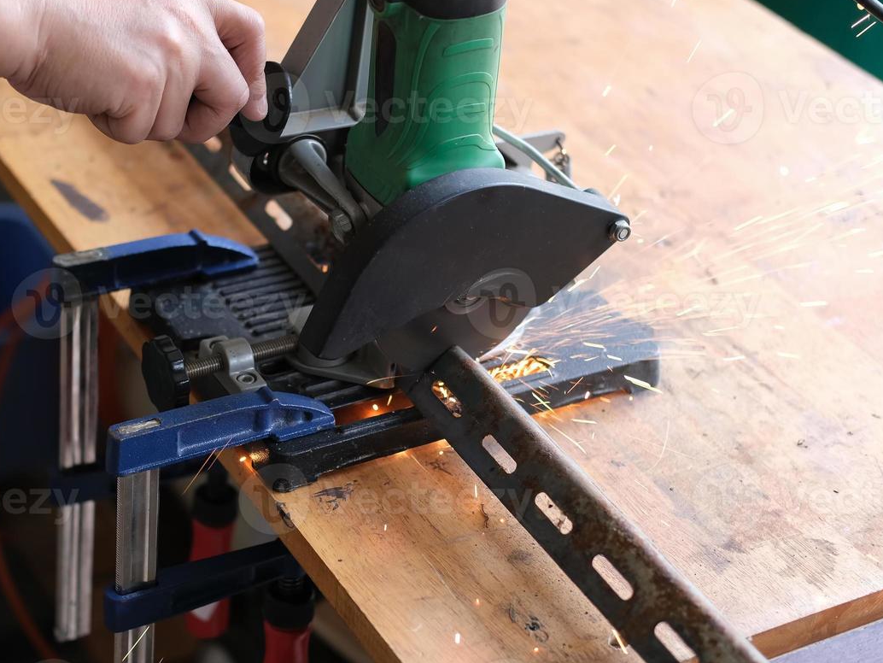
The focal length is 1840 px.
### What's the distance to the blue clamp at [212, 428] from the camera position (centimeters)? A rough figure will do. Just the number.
97

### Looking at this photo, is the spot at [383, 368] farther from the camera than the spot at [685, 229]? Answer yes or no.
no

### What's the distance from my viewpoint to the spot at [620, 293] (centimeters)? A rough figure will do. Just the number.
113

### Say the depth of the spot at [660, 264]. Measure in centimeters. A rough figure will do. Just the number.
116

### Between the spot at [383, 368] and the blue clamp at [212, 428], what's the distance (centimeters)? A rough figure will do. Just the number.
11

